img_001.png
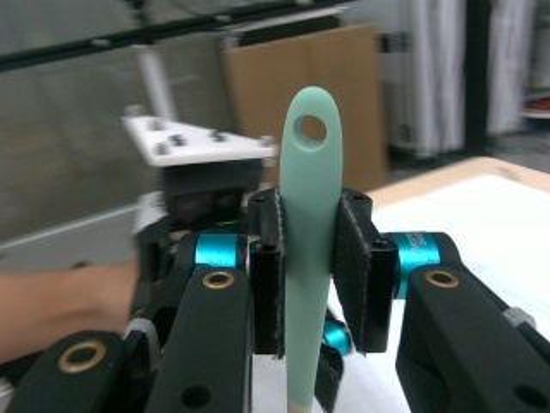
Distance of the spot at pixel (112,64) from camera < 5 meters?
yes
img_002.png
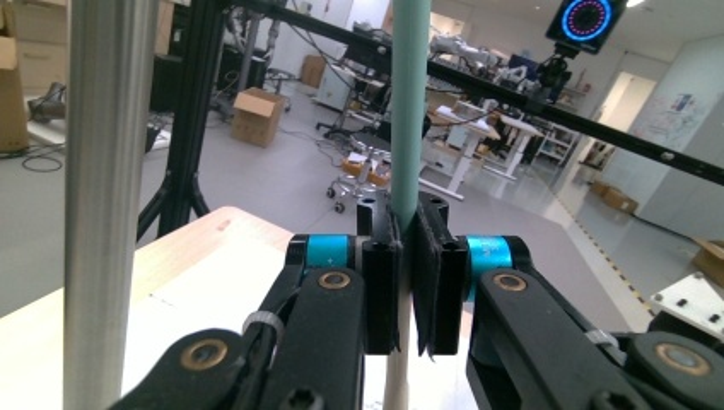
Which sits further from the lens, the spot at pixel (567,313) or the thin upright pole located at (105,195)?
the thin upright pole located at (105,195)
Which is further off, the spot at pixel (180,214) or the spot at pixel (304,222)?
the spot at pixel (304,222)
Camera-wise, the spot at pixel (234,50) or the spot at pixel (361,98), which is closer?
the spot at pixel (234,50)
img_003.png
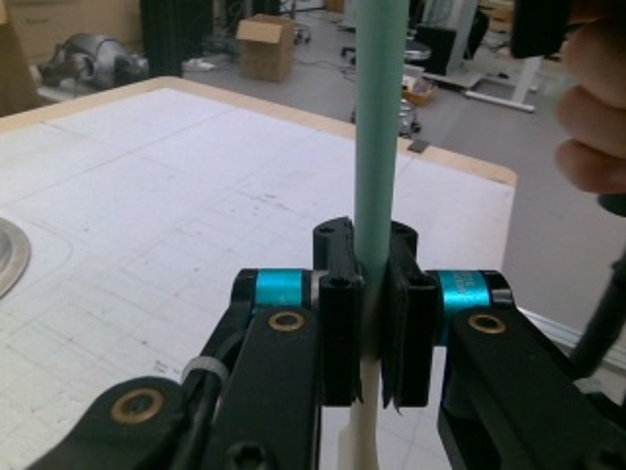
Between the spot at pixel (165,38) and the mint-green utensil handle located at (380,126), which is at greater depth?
the spot at pixel (165,38)
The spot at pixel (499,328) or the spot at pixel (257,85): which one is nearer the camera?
the spot at pixel (499,328)
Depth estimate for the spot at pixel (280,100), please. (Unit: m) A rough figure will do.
2.6 meters
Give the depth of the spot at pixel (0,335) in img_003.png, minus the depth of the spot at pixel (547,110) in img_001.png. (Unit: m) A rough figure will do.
-2.1 meters
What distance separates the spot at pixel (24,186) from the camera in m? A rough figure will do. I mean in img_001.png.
2.2 meters
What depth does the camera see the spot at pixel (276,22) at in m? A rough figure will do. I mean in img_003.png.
2.8 meters
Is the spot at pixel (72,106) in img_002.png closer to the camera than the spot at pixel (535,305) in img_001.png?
yes
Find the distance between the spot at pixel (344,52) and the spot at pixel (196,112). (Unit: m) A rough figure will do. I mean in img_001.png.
1.0 meters
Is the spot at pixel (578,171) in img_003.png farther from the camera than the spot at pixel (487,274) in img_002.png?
yes
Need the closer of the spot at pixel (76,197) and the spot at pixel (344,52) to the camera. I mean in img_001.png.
the spot at pixel (344,52)
